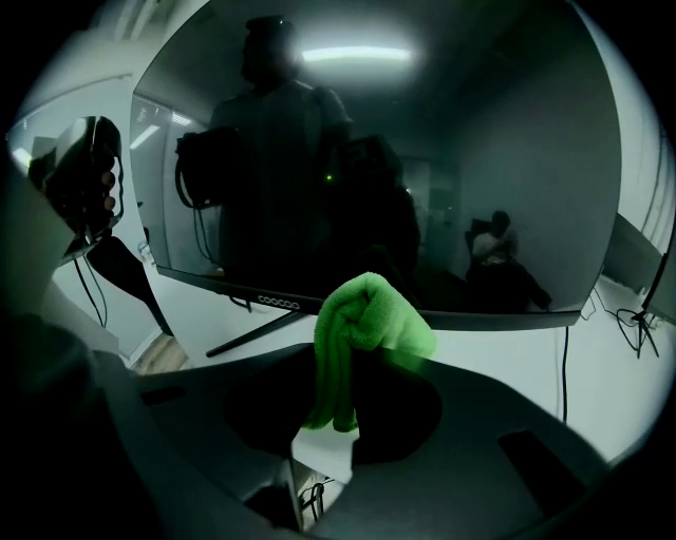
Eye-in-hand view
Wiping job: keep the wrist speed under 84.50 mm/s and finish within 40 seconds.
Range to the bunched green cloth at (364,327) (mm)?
96 millimeters.
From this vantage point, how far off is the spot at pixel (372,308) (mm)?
98 millimeters.
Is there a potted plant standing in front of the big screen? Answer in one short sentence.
No, there is no potted plant in front of the screen.
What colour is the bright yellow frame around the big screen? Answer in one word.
Black
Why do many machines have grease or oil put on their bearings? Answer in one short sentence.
It reduces friction and wear between the moving parts.
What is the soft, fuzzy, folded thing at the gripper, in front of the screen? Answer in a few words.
A green cloth
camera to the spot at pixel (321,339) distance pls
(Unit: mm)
93 millimeters.
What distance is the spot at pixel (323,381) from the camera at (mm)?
89 millimeters.
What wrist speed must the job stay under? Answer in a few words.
84.50 mm/s
